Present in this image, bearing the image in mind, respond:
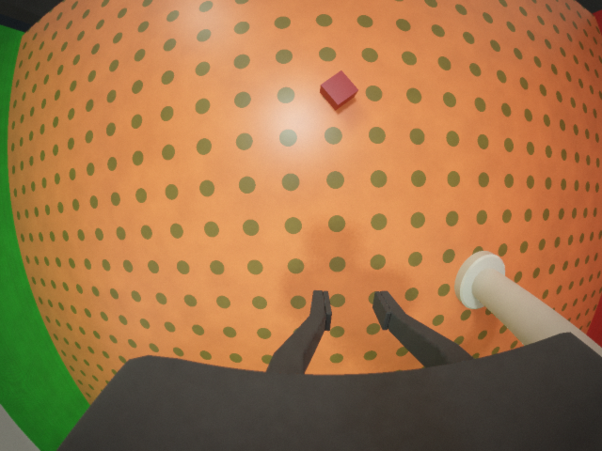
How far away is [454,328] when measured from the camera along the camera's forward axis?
1.131 ft

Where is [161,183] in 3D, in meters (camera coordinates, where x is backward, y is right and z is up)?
(-0.310, -0.189, 0.057)

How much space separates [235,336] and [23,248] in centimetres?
57.5

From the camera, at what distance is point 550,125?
0.861 ft

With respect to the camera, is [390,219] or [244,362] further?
[244,362]

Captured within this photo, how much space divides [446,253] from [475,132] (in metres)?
0.173

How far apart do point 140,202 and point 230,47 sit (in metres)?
0.245

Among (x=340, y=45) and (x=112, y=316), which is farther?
(x=112, y=316)

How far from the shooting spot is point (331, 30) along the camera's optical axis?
0.259 m

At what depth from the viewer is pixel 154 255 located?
33.3cm

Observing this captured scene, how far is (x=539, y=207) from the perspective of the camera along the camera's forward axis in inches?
11.61

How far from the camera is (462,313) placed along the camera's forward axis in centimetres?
33.8

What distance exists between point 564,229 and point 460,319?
0.922ft

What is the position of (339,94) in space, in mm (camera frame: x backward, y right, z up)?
(-251, 41, 142)

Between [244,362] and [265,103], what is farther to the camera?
[244,362]

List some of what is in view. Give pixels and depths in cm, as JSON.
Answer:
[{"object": "block", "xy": [338, 90], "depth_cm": 25.0}]

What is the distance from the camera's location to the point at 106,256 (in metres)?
0.338

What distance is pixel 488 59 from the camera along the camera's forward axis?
0.251 m
